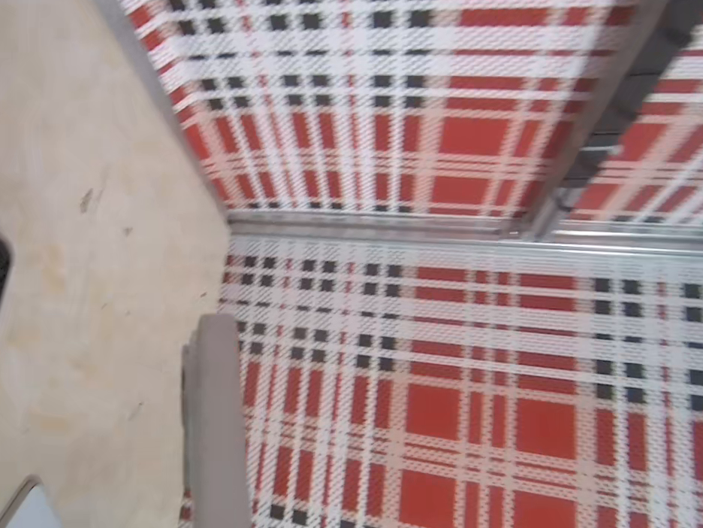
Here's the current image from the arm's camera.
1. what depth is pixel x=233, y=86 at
Looks like 60.9 cm.
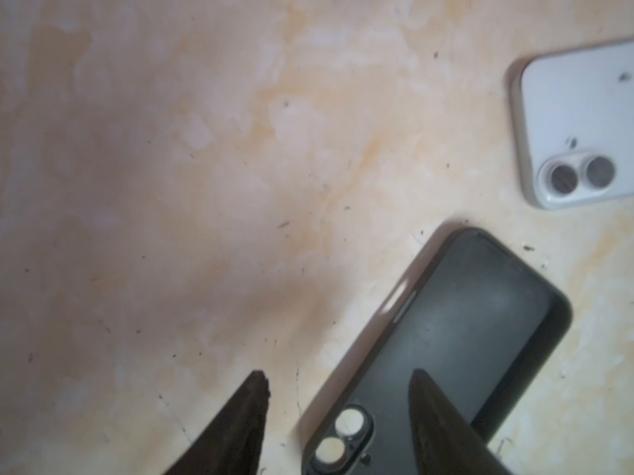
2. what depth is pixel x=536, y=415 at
Looks like 13.6 cm.
